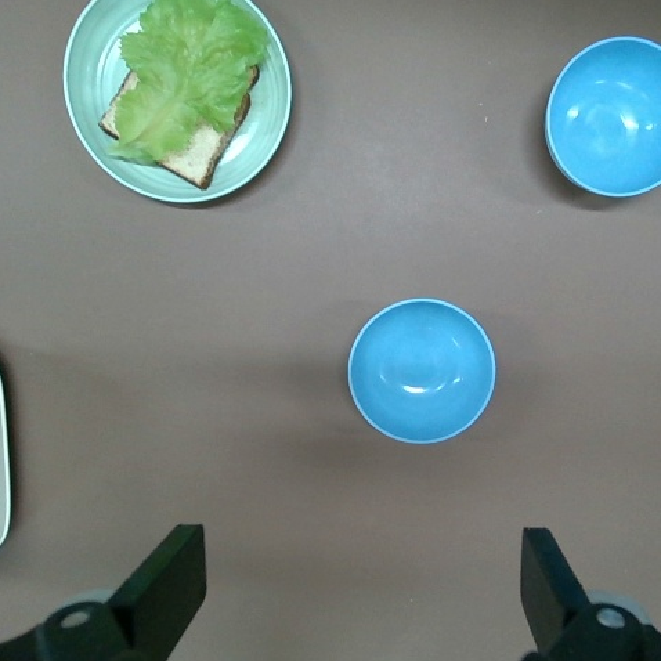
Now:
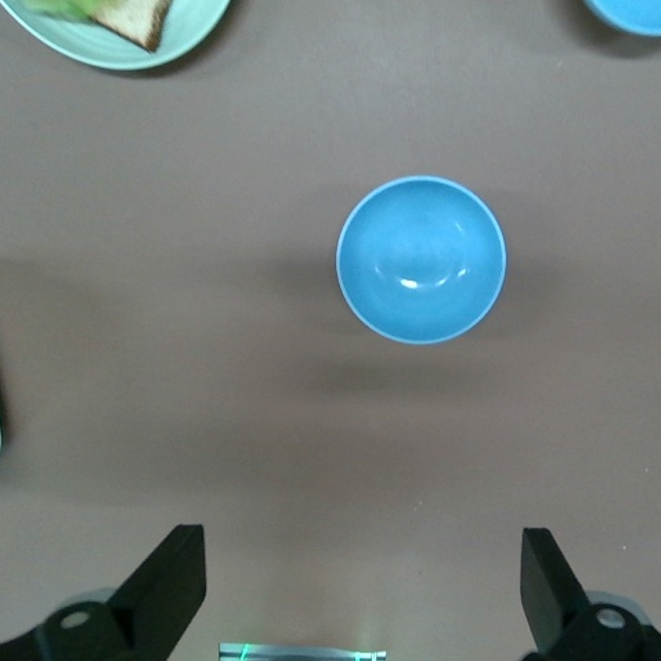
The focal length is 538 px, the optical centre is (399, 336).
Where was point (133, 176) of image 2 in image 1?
[172, 287]
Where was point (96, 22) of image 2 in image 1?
[161, 166]
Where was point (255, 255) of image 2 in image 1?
[273, 358]
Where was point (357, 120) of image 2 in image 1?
[370, 249]
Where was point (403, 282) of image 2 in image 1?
[404, 387]
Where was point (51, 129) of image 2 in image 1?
[107, 245]
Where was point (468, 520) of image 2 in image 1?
[457, 618]
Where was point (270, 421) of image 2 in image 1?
[273, 513]
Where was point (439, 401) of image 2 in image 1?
[432, 498]
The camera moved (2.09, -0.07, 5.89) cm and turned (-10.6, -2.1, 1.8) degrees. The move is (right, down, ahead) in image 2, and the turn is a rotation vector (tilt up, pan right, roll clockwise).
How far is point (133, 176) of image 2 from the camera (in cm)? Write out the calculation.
In image 1: (172, 287)
Lens distortion: small
Without the rotation = (172, 287) rotated by (10.6, 2.1, -1.8) degrees = (185, 192)
Shift in x = 185 - 133 = 52 px
Pixels from centre = 185 - 399 = -214 px
Depth = (focal length × move right - pixels from centre × move ahead) / shift = (538 × 2.09 - (-214) × 5.89) / 52 = (1124.42 - (-1260.46)) / 52 = 2384.88 / 52 = 45.9 cm
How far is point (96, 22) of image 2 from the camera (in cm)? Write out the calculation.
In image 1: (161, 166)
Lens distortion: small
Without the rotation = (161, 166) rotated by (10.6, 2.1, -1.8) degrees = (159, 60)
Shift in x = 159 - 96 = 63 px
Pixels from centre = 159 - 399 = -240 px
Depth = (focal length × move right - pixels from centre × move ahead) / shift = (538 × 2.09 - (-240) × 5.89) / 63 = (1124.42 - (-1413.6)) / 63 = 2538.02 / 63 = 40.3 cm
